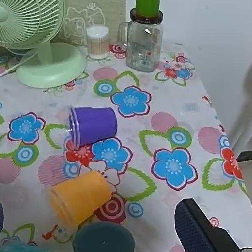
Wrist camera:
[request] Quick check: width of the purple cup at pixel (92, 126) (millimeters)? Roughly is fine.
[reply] 60 mm
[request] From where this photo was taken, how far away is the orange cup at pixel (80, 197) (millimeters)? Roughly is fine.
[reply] 337 mm
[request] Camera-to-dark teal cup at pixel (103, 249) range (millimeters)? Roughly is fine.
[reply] 244 mm
